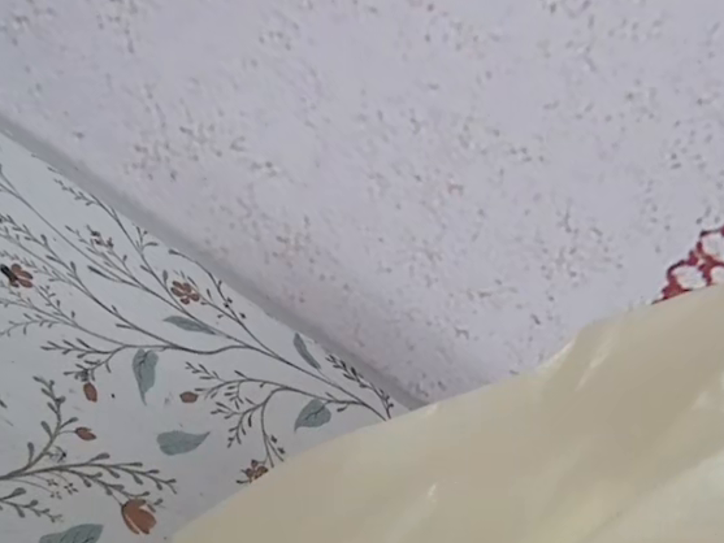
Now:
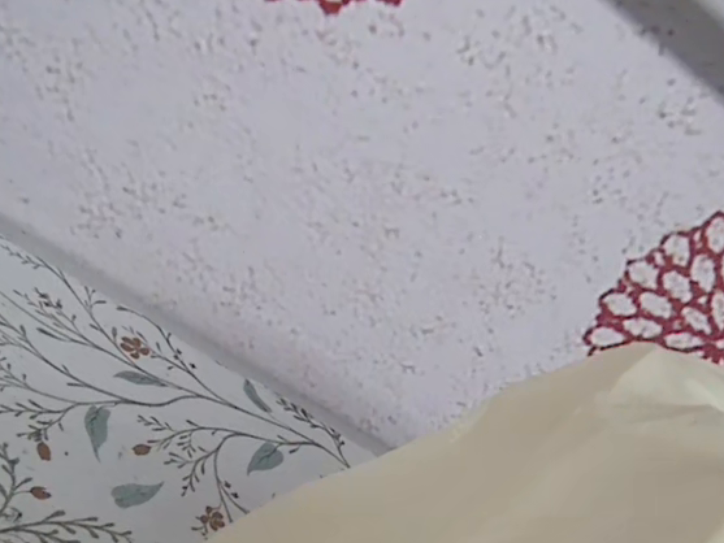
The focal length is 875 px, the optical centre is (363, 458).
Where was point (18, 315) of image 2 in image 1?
[69, 251]
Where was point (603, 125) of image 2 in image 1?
[687, 85]
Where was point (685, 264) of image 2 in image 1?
out of view
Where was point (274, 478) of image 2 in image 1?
[320, 434]
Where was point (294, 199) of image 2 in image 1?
[356, 148]
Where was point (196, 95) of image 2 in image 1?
[262, 32]
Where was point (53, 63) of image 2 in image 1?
out of view
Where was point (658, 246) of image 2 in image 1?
out of view
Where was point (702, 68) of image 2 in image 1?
out of view
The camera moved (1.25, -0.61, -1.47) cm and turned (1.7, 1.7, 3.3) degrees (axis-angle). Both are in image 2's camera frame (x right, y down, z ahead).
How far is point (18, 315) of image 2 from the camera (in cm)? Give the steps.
Same point in image 1: (69, 251)
Lens distortion: small, but non-square pixels can throw off triangulation
Estimated depth ≈ 44.9 cm
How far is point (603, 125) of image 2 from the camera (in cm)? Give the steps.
Same point in image 1: (687, 85)
Lens distortion: small, but non-square pixels can throw off triangulation
Estimated depth ≈ 46.7 cm
